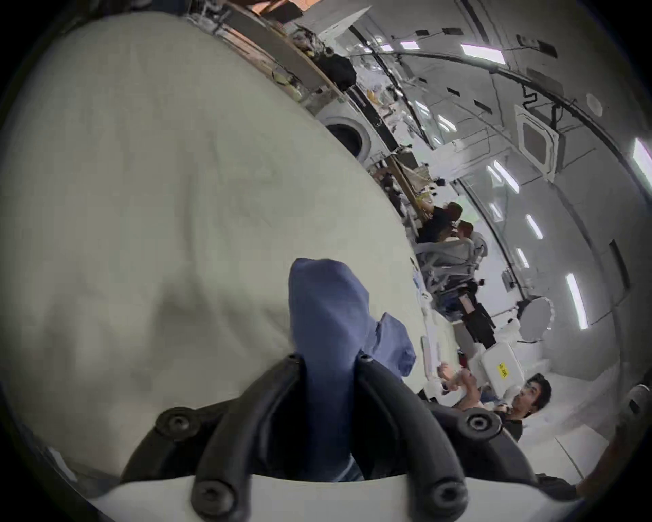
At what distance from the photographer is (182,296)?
142mm

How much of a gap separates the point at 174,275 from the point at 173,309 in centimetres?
3.1

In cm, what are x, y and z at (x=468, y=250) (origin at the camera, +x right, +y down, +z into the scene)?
(109.1, -8.5, 122.3)

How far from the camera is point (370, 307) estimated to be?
1.404ft

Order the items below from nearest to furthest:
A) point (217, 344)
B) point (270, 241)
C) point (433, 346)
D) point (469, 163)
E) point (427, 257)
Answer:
point (217, 344), point (270, 241), point (433, 346), point (427, 257), point (469, 163)

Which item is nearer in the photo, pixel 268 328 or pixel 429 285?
pixel 268 328

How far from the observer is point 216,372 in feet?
0.46

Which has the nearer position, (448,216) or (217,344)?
(217,344)

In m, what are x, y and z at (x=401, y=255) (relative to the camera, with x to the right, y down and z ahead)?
(0.359, -0.032, 0.877)

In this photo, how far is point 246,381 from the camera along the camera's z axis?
16.0 cm

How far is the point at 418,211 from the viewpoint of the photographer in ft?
5.65

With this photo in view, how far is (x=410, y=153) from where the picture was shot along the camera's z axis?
1575 millimetres

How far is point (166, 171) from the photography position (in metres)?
0.15

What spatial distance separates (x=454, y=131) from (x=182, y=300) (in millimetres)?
8554

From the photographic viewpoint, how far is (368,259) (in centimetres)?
51.6

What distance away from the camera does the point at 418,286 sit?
90.4 centimetres

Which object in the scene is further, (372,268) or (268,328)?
(372,268)

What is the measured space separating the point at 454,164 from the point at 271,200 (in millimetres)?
7229

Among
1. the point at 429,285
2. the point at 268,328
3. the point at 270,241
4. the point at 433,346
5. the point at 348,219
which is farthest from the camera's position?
the point at 429,285

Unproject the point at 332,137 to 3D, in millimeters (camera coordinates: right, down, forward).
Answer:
(29, -613, 831)

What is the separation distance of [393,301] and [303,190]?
16.01 inches

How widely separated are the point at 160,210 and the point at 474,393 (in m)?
0.54
